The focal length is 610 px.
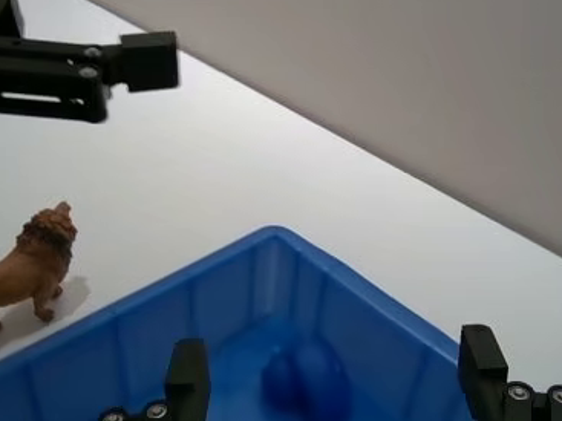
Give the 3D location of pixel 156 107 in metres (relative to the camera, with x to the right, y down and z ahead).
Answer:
(-0.130, -0.108, 0.641)

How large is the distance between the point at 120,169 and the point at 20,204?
3.53 inches

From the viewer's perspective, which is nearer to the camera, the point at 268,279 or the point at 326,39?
the point at 268,279

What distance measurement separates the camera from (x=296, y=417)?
347 mm

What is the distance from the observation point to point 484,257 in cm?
48.6

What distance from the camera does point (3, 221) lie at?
48.4 cm

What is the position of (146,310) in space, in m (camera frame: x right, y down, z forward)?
(-0.071, 0.053, 0.325)

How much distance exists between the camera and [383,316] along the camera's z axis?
1.077 ft

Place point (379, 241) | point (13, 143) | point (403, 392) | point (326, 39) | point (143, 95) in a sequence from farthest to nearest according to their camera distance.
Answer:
point (143, 95) > point (326, 39) > point (13, 143) > point (379, 241) > point (403, 392)

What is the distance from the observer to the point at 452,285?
457mm

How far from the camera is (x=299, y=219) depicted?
0.513 metres

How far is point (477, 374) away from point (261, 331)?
251mm

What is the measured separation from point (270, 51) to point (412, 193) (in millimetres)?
244

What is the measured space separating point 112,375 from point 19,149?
311 mm

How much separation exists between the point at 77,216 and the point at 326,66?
0.957ft

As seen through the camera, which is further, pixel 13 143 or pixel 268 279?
pixel 13 143

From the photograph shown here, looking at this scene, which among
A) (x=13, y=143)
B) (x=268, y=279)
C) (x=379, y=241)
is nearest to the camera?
(x=268, y=279)

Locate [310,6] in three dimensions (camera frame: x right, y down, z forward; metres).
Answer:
(0.030, -0.208, 0.609)

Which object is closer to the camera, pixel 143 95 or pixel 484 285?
pixel 484 285

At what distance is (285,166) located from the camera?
0.574 metres

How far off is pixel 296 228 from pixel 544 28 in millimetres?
250

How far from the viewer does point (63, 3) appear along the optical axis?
2.806 feet

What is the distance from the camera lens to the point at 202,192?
0.533 meters
